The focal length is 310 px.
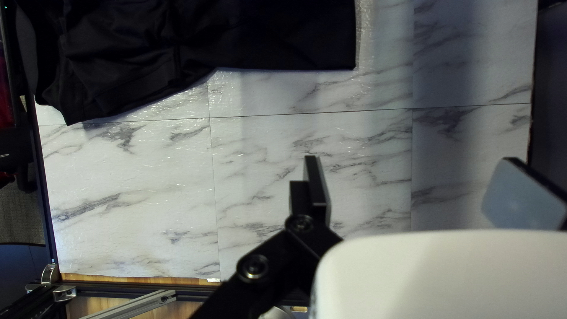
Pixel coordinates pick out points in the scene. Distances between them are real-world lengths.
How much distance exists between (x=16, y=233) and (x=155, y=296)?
153.3 cm

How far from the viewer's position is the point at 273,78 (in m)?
0.472

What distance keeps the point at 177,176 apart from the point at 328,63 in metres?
0.296

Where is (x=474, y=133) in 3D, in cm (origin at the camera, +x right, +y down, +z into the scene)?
(28.3, -3.9, 44.6)

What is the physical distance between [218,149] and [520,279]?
45.8 cm

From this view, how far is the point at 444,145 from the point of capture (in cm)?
45.3

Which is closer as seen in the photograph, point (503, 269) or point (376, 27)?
point (503, 269)

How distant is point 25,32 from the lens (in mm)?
483

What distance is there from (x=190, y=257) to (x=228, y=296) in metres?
0.478

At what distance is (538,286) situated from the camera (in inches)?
2.48

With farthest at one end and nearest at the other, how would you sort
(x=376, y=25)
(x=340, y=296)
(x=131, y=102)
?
(x=131, y=102) > (x=376, y=25) > (x=340, y=296)

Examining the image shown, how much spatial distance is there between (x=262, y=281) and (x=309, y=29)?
1.381 feet

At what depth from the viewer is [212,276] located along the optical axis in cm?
52.8

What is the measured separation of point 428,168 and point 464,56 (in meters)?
0.164

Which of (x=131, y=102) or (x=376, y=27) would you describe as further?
(x=131, y=102)

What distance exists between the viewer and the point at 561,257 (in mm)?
69

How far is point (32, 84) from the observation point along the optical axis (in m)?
0.488

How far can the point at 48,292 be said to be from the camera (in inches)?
21.40

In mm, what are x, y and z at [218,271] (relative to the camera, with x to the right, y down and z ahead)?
(-98, 187, 525)

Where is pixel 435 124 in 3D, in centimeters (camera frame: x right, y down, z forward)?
(23.0, -5.1, 45.1)

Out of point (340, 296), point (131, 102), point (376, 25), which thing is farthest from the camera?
point (131, 102)

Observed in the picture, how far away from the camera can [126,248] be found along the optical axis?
1.781ft

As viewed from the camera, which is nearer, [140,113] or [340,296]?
[340,296]
